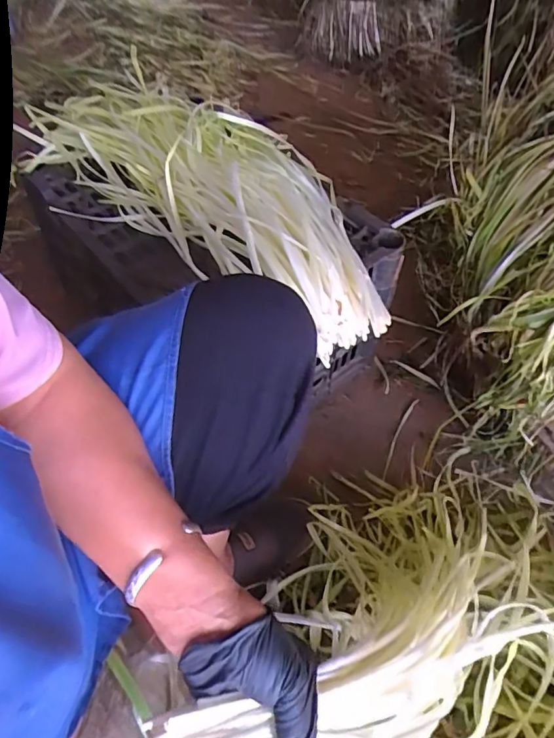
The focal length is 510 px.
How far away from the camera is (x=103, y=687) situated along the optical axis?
464 mm

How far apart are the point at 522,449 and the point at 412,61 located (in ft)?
4.005

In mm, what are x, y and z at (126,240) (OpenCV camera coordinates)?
(-206, -176, 701)

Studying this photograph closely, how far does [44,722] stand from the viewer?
242 mm

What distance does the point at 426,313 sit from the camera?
998mm

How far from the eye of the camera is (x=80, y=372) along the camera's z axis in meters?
0.368

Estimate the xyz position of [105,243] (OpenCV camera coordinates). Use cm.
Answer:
(-23.4, -17.2, 70.3)

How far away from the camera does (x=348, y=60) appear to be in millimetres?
1517

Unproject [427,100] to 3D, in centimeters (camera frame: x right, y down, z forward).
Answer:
(42.7, -76.3, 145.9)

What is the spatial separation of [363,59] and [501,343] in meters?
1.119

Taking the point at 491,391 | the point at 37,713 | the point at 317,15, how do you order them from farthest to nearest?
the point at 317,15, the point at 491,391, the point at 37,713

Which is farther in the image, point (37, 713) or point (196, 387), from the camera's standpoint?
point (196, 387)

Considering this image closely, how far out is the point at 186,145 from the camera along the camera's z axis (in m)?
0.674

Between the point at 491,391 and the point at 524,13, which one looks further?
the point at 524,13

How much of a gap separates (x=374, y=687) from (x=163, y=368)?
276mm

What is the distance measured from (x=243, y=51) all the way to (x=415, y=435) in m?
1.282

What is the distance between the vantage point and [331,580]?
0.683m

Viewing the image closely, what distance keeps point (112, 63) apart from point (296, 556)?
136.4cm

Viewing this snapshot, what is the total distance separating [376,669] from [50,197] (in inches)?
27.61

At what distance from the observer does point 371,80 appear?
1.491 m

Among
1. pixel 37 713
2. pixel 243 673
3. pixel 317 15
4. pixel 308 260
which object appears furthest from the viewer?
pixel 317 15

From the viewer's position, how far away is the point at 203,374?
0.458m

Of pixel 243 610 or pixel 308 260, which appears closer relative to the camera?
pixel 243 610
